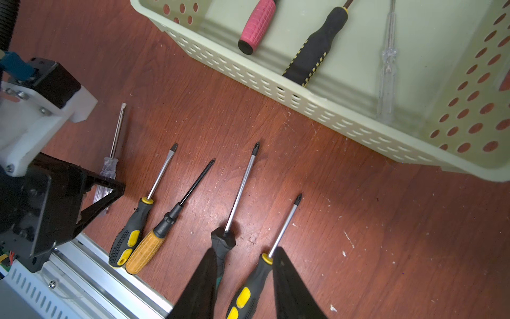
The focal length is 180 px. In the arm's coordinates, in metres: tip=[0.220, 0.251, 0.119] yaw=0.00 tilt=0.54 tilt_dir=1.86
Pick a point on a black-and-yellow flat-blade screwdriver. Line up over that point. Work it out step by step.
Black-and-yellow flat-blade screwdriver: pixel (129, 234)
Where the gripper would land: (265, 210)
Error right in the image ≈ -0.159 m
Error up in the image ≈ -0.030 m
Image right, in the arm's axes = (cos(yaw), sin(yaw)) = (cos(0.00), sin(0.00)) = (1.000, 0.000)
Image up, in the arm's axes = (-sin(yaw), cos(yaw)) = (0.000, 1.000)
Move = error right × image right + error up × image up = -0.159 × (1.000, 0.000) + (-0.030) × (0.000, 1.000) = (-0.159, -0.030) m
Target = tip + move = (0.220, 0.251) + (-0.159, -0.030) = (0.061, 0.221) m
Length of the move = √((-0.159)² + (-0.030)²) = 0.162 m
Lined up to begin with (within 0.02 m)? 0.162 ≥ 0.02, so no
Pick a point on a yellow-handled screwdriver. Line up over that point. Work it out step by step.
Yellow-handled screwdriver: pixel (146, 249)
Where the gripper would land: (265, 210)
Error right in the image ≈ -0.136 m
Error up in the image ≈ -0.044 m
Image right, in the arm's axes = (cos(yaw), sin(yaw)) = (cos(0.00), sin(0.00)) = (1.000, 0.000)
Image up, in the arm's axes = (-sin(yaw), cos(yaw)) = (0.000, 1.000)
Move = error right × image right + error up × image up = -0.136 × (1.000, 0.000) + (-0.044) × (0.000, 1.000) = (-0.136, -0.044) m
Target = tip + move = (0.220, 0.251) + (-0.136, -0.044) = (0.084, 0.207) m
Length of the move = √((-0.136)² + (-0.044)²) = 0.143 m
Lined up to begin with (within 0.02 m)? 0.143 ≥ 0.02, so no
